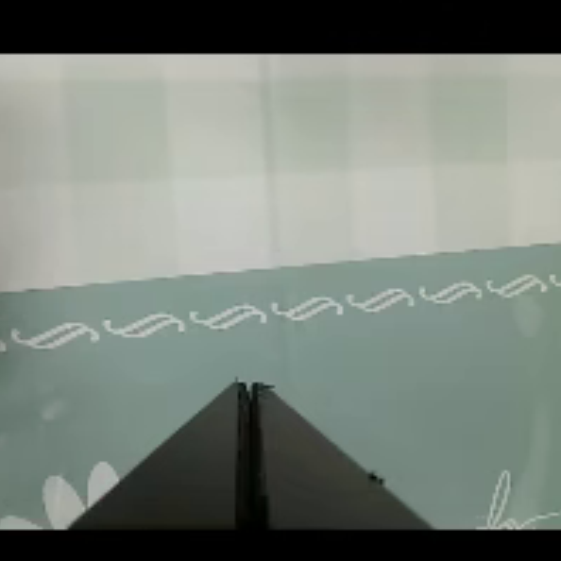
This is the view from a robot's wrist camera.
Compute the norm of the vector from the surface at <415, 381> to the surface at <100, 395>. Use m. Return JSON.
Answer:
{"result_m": 0.138}
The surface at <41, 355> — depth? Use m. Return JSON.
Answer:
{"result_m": 0.258}
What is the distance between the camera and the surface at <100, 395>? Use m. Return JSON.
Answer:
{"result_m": 0.264}
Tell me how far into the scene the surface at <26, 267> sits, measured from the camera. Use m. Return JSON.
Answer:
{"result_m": 0.255}
